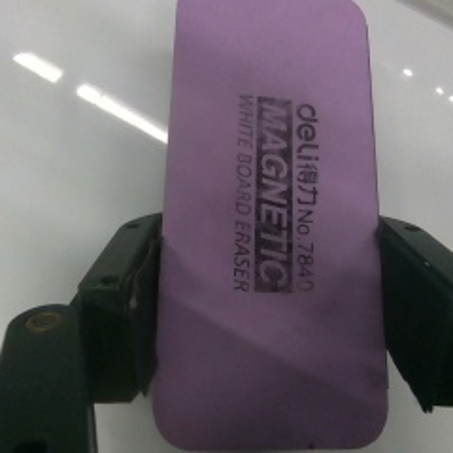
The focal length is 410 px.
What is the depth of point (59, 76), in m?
0.125
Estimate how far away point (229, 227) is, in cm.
8.2
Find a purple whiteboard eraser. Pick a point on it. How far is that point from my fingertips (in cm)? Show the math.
Where the fingertips would meet: pixel (258, 250), depth ≈ 11.2 cm
Purple whiteboard eraser: pixel (272, 376), depth ≈ 7.7 cm
Ahead = object depth - fingertip depth = 7.7 - 11.2 = -3.5 cm
Right of the fingertips ≈ 0.0 cm
Down from the fingertips ≈ 2.2 cm
Total distance = √(ahead² + right² + down²) = √((-3.5)² + 0.0² + 2.2²) = 4.1 cm
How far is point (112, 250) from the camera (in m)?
0.077
